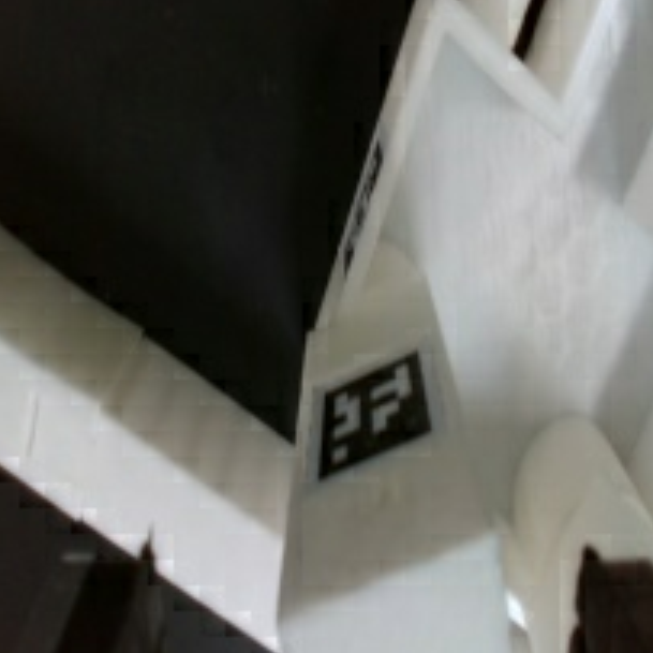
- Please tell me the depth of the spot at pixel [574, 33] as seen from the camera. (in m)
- 0.121 meters
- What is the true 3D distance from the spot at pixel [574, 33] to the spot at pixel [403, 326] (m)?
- 0.059 meters
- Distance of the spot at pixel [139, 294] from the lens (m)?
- 0.155 meters
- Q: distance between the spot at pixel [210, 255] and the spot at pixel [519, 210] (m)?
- 0.090 meters
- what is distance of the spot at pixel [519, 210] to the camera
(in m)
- 0.145 meters
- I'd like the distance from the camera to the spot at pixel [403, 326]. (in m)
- 0.111 meters
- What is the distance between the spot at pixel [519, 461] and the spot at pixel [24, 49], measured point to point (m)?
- 0.161 meters
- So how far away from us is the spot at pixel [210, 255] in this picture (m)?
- 0.152 meters
